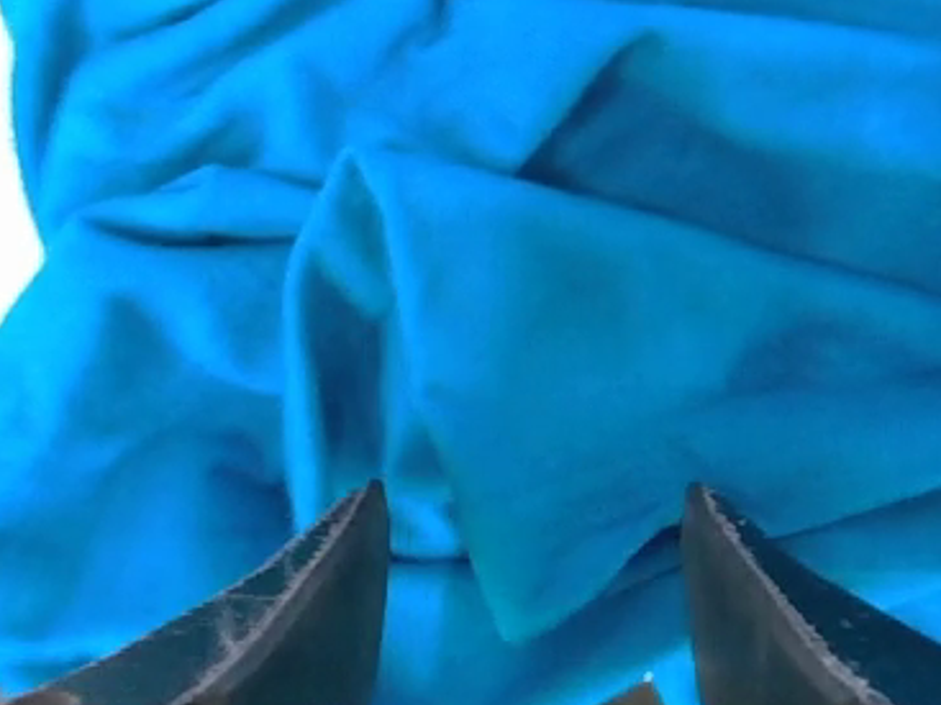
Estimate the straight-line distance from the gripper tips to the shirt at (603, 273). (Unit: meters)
0.037 m
